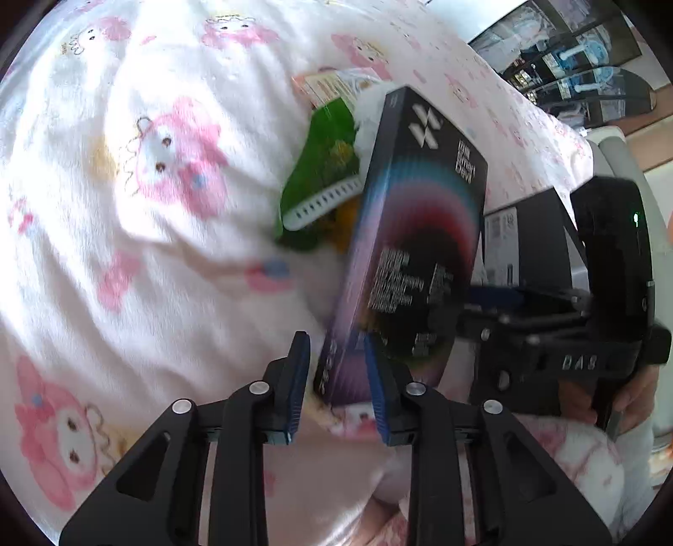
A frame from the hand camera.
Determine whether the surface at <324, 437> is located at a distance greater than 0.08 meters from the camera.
Yep
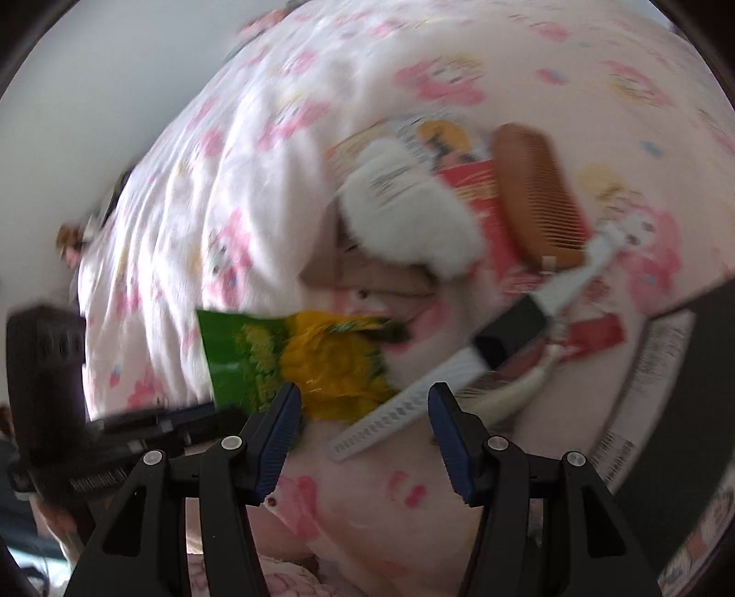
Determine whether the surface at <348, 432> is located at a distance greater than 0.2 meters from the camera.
Nope
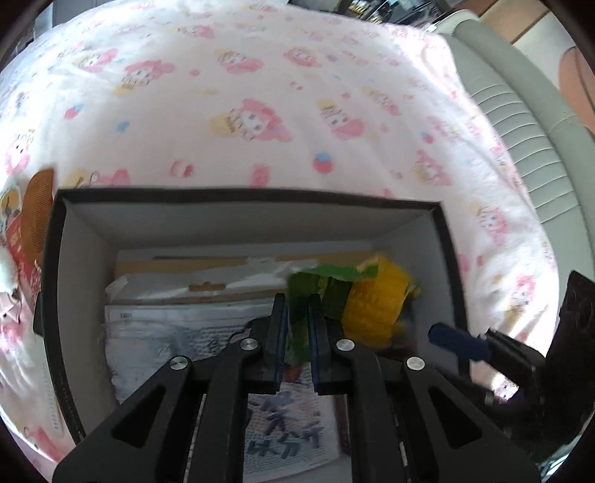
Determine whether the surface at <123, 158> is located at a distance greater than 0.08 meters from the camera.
Yep
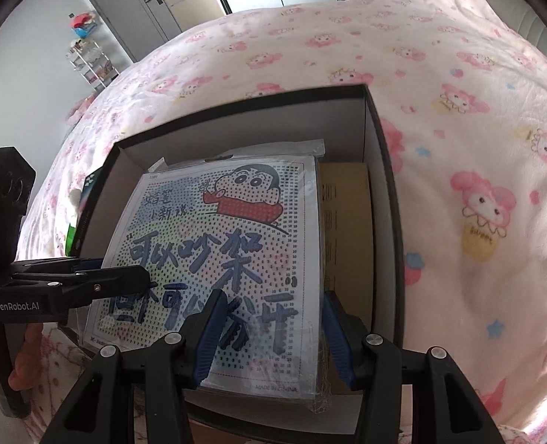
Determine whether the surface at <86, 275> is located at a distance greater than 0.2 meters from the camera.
Nope
